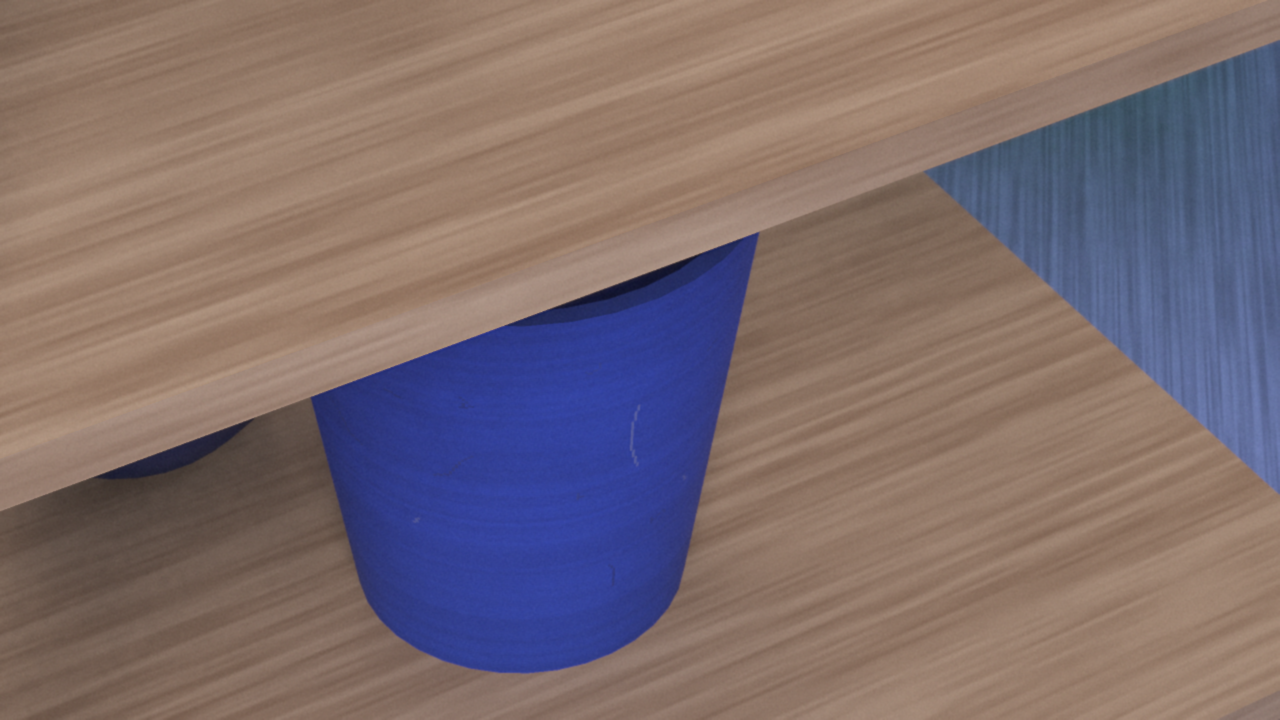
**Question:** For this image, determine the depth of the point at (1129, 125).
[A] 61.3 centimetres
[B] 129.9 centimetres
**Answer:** [A] 61.3 centimetres

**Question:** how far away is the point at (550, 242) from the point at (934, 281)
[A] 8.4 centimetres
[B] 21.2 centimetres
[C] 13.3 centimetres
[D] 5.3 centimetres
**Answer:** [B] 21.2 centimetres

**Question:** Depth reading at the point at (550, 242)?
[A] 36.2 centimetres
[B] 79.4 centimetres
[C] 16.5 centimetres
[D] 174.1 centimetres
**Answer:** [A] 36.2 centimetres

